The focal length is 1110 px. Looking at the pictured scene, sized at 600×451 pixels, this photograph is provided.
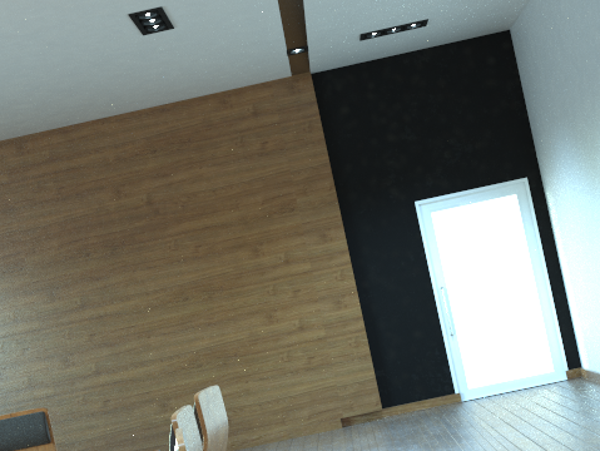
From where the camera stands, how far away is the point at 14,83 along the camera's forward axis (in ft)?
31.2

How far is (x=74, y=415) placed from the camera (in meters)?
11.6

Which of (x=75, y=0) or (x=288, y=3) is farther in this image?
(x=288, y=3)

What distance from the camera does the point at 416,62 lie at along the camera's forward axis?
11823mm

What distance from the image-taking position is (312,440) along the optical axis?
11.0 meters

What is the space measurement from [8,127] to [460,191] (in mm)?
4686

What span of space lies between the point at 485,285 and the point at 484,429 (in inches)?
101

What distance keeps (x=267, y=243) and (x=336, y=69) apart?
1.98m

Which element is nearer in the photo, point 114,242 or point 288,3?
point 288,3

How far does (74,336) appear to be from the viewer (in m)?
11.6

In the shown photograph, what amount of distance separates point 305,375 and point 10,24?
17.0 feet

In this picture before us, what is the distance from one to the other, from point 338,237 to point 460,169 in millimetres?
1463

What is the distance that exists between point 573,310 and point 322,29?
3.97 meters

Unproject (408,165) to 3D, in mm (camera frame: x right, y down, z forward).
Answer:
(1145, -620, 11756)

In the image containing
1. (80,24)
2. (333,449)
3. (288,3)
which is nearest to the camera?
(80,24)

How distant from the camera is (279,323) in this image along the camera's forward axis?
1159 centimetres

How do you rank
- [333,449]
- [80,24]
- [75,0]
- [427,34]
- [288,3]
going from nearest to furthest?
[75,0] → [80,24] → [288,3] → [333,449] → [427,34]

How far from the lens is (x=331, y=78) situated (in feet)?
38.8

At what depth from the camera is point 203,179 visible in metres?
11.7

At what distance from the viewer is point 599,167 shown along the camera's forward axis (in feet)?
30.6

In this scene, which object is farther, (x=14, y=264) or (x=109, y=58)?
(x=14, y=264)

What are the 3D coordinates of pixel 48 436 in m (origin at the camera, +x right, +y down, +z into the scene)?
(-1.41, 1.18, 6.14)

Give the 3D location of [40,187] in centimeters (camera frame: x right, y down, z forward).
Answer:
(-274, -40, 1176)
